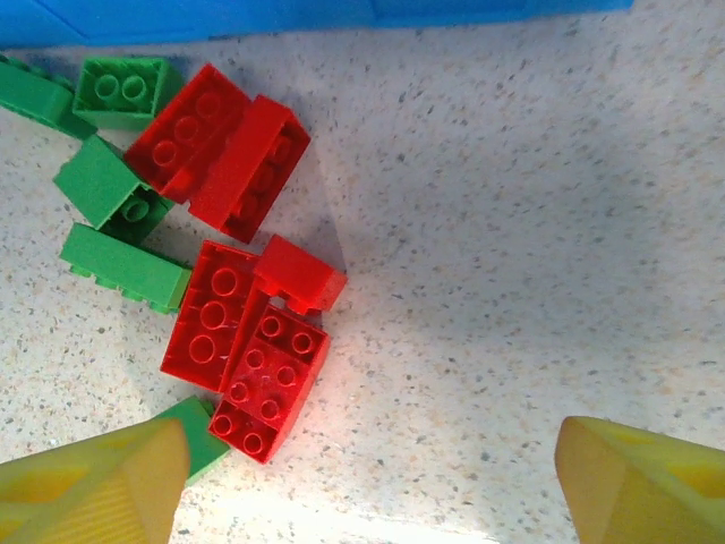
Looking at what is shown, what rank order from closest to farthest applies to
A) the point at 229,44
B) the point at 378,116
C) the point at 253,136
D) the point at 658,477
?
the point at 658,477, the point at 253,136, the point at 378,116, the point at 229,44

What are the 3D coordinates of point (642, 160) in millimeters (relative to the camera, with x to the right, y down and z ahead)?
(127, -53, 200)

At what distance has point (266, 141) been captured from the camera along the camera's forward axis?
7.79 inches

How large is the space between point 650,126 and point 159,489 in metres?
0.234

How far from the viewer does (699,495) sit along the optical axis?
61 millimetres

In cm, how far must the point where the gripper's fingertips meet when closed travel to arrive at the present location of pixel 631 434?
5.0

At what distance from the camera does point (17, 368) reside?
240 mm

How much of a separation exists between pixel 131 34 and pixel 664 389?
0.986 feet

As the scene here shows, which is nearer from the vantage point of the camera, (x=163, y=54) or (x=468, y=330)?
(x=468, y=330)

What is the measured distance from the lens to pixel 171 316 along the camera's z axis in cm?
22.9

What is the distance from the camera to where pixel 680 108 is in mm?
200

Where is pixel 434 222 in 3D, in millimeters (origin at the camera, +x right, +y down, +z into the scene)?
(34, -26, 212)

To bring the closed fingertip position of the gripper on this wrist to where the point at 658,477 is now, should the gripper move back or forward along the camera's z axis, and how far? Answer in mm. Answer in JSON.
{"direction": "back", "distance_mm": 28}

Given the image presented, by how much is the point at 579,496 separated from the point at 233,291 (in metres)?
0.158

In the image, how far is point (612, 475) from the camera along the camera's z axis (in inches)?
2.93

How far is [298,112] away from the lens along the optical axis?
232 mm

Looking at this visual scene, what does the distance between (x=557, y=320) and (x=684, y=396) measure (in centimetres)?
5.9

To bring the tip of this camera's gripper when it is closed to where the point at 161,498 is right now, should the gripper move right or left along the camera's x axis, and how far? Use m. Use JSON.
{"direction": "left", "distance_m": 0.040}

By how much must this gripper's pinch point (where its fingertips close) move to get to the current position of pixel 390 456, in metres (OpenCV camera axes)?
(0.010, 0.047, 0.108)

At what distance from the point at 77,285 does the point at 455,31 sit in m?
0.241

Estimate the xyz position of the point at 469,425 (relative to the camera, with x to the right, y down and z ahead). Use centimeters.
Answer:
(4.7, 6.6, 19.7)

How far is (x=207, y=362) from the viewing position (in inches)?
7.93

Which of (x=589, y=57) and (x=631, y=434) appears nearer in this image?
(x=631, y=434)

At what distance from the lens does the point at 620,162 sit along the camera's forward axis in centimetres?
20.1

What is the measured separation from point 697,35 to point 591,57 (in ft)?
0.150

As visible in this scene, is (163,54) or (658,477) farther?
(163,54)

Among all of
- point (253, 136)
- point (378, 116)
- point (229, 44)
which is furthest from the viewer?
point (229, 44)
